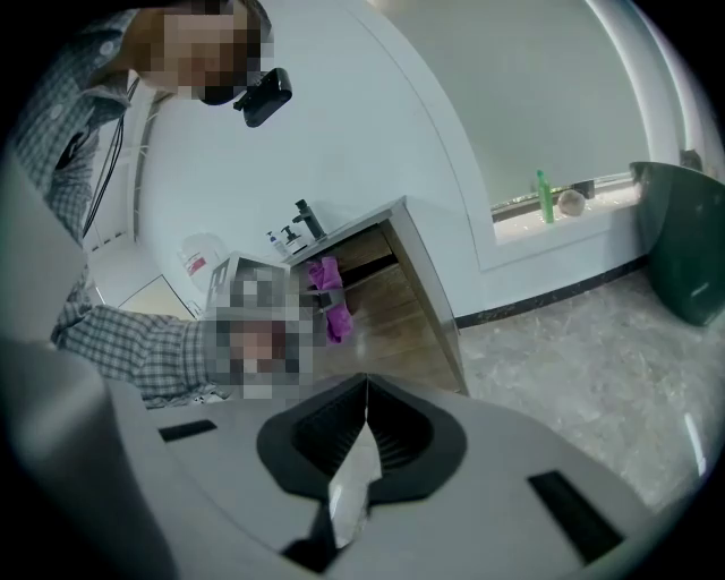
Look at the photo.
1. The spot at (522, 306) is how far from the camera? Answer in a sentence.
The distance from the camera to the spot at (522, 306) is 739 mm.
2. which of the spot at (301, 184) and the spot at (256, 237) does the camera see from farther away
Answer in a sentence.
From the camera's viewpoint, the farther of the spot at (301, 184) and the spot at (256, 237) is the spot at (256, 237).
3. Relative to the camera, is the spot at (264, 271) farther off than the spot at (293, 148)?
no
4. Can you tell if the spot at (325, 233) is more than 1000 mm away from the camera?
no
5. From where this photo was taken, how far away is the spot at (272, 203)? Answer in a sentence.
The distance between the camera and the spot at (272, 203) comes out to 779 mm.
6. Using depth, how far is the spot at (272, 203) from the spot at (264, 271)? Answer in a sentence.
The distance separating the spot at (272, 203) and the spot at (264, 271) is roughly 846 mm.
